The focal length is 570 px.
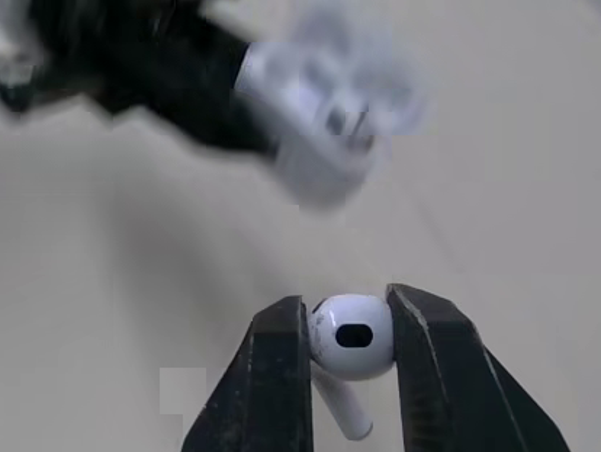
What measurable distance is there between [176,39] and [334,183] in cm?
7.9

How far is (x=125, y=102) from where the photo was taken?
0.719 feet

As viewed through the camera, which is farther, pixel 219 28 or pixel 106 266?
pixel 106 266

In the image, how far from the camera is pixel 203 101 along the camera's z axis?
196mm

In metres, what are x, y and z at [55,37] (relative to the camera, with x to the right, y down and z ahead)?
(-0.089, -0.068, 0.205)

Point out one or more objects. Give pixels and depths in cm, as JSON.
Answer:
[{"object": "earbud", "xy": [349, 335], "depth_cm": 9.1}]

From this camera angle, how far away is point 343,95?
0.607ft

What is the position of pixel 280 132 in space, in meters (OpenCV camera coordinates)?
(-0.007, -0.031, 0.191)

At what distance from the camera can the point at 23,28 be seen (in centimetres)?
20.7

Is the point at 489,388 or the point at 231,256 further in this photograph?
the point at 231,256

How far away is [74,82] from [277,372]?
18.1 centimetres

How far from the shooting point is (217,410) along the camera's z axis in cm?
6.8

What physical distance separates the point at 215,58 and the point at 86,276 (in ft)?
0.516

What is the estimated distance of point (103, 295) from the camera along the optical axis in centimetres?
29.8

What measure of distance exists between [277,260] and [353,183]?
14.6cm

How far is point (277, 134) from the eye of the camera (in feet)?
0.632

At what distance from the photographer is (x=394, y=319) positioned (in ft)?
0.308

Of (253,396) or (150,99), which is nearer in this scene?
(253,396)
